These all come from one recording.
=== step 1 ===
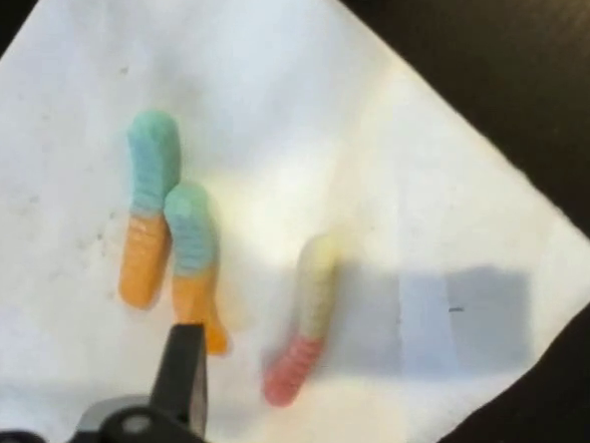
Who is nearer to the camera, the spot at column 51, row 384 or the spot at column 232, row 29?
The spot at column 232, row 29.
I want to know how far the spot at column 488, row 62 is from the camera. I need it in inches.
7.5 inches.
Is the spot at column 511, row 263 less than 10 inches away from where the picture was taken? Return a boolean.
True
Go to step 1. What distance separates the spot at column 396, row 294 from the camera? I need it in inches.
8.3 inches.
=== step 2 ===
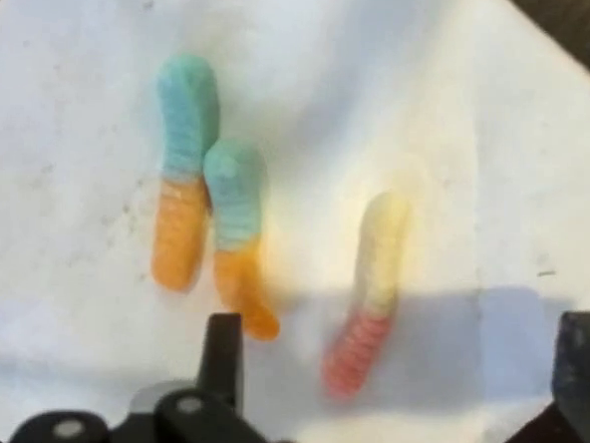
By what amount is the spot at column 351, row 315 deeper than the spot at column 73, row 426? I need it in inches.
3.1 inches.
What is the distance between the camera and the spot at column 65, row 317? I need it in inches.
7.3 inches.
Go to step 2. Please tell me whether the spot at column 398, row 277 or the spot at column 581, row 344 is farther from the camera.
The spot at column 398, row 277.
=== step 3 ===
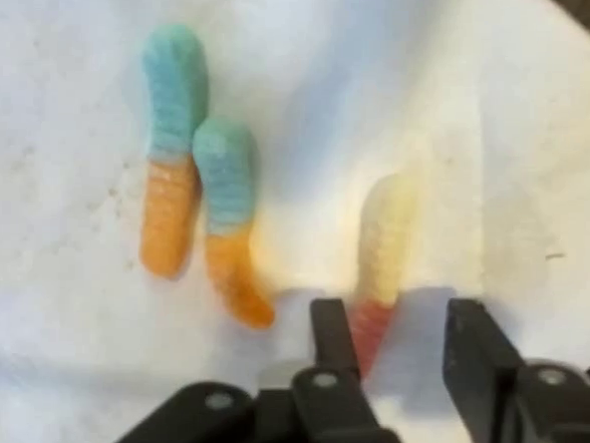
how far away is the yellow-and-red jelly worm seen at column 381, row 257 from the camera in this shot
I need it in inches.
6.8 inches.
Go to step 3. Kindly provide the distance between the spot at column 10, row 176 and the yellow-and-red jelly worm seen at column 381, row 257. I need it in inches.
3.5 inches.
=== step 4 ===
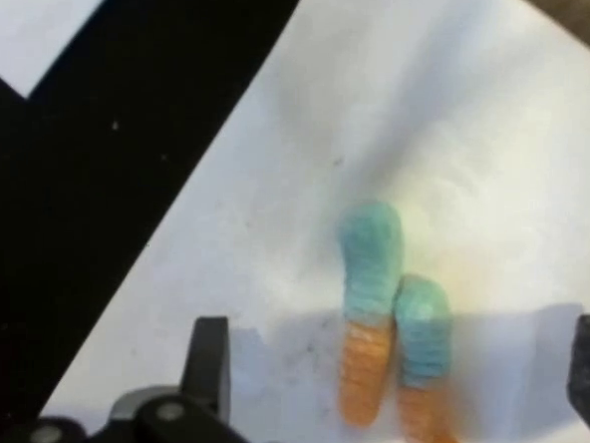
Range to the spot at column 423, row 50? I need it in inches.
6.2 inches.
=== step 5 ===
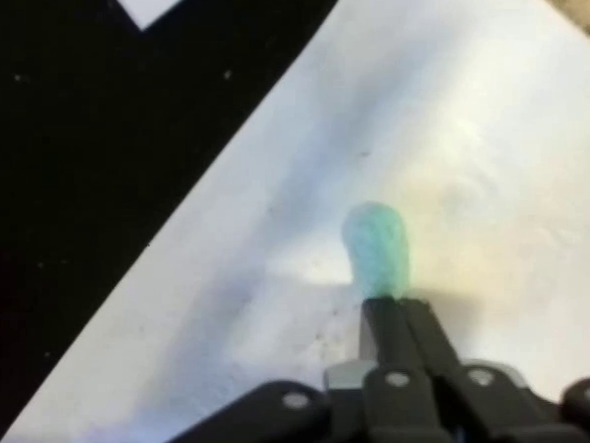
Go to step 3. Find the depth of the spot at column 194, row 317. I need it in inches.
7.1 inches.
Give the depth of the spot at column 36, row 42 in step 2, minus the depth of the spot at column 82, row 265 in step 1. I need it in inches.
-1.8 inches.
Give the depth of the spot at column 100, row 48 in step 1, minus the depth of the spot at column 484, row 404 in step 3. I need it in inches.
1.7 inches.
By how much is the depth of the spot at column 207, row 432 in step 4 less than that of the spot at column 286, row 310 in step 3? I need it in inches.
2.8 inches.
